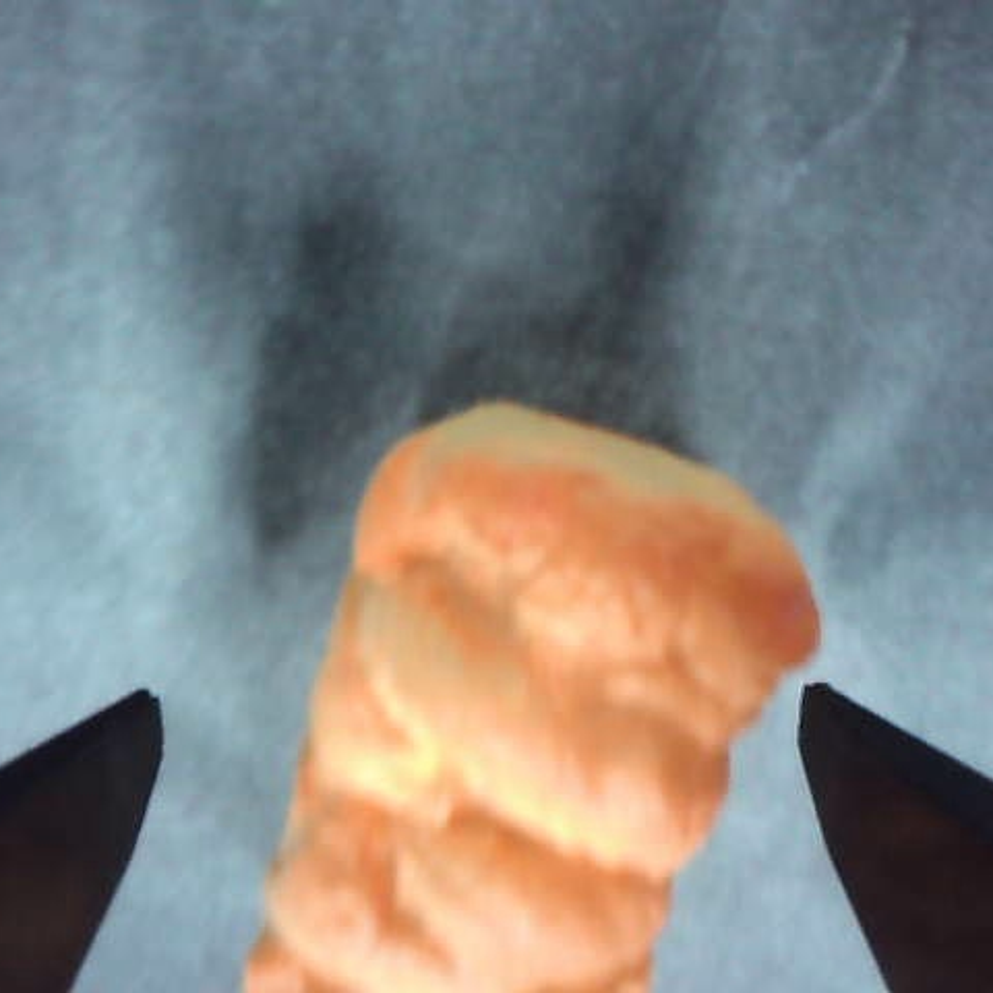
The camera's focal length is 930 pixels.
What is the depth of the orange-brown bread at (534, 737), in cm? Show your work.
Physical size ≈ 5.2 cm
Edge pixels: (315, 682), (726, 786)
Size in pixels = sqrt((726 - 315)^2 + (786 - 682)^2) = 424 px
Depth = focal length * physical size / size in pixels = 930 * 5.2 / 424 = 11.4 cm
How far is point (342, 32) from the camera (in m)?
0.118
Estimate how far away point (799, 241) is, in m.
0.125
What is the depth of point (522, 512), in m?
0.106
